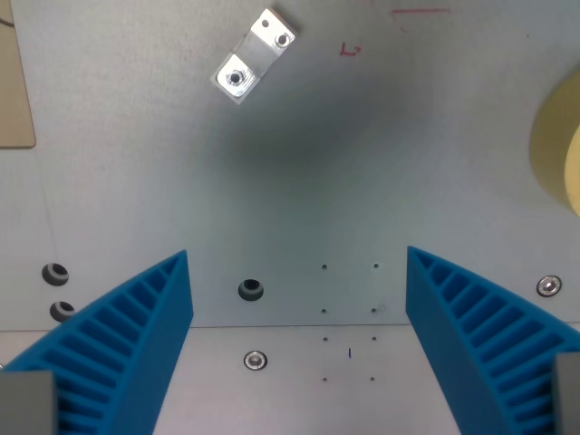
est. distance the surface at (x=433, y=411) to the small shiny metal bracket located at (x=255, y=57) ... 0.306 m
the grey metal plate located at (x=298, y=180) camera range ... 0.362 m
d(the grey metal plate located at (x=298, y=180), the pale yellow tape roll located at (x=559, y=146)) ... 0.158 m
depth at the small shiny metal bracket located at (x=255, y=57) ... 0.324 m
direct distance the surface at (x=509, y=155)–the tan board located at (x=14, y=82) ... 0.309 m
the pale yellow tape roll located at (x=559, y=146) depth value ... 0.326 m
